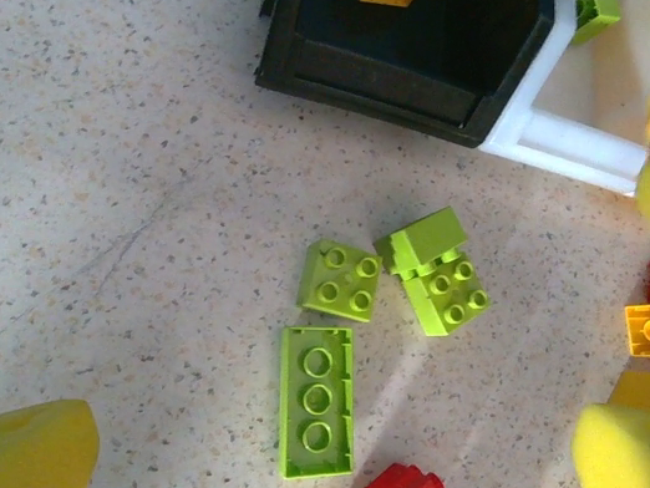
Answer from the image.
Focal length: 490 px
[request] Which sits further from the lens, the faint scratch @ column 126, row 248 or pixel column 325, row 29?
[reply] Pixel column 325, row 29, by depth.
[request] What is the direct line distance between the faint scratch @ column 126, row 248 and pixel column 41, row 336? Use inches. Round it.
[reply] Approximately 2in.
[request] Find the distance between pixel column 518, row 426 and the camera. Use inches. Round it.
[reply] Its depth is about 10in.
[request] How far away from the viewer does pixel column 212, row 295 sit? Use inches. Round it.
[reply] Maybe 9in.
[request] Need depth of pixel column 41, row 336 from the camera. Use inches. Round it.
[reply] 8in from the camera.
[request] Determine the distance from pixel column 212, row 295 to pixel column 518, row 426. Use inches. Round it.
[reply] My estimate is 7in.
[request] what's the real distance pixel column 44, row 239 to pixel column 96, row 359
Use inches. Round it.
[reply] About 2in.
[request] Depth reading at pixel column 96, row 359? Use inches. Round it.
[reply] Its depth is about 8in.
